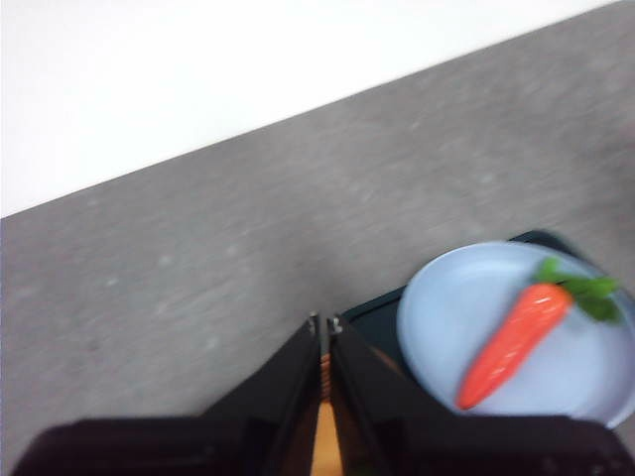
Of the two, point column 541, row 137 and point column 351, row 264, the farther is point column 541, row 137.
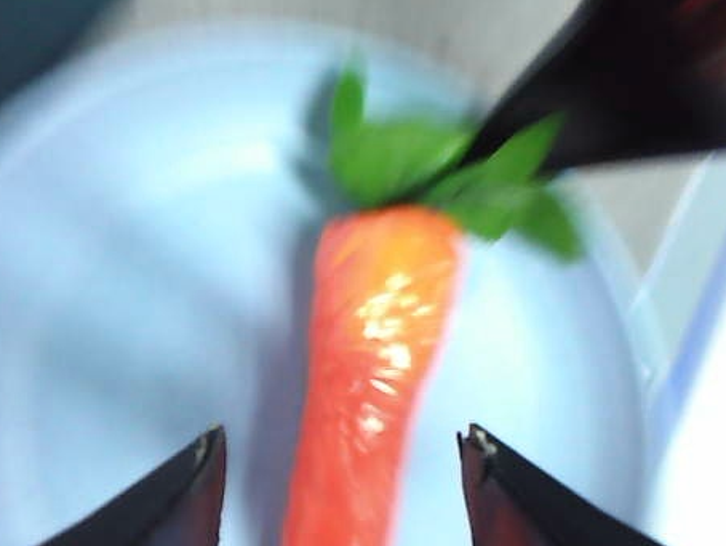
Of the two, point column 722, row 501 and point column 454, row 156, the farther is point column 722, row 501.
